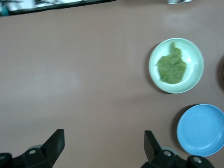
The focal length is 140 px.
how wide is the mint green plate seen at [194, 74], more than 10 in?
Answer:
No
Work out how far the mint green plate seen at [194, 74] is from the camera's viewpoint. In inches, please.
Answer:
19.6
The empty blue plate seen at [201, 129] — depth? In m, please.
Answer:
0.514
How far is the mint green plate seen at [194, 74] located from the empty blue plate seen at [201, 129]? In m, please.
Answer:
0.210
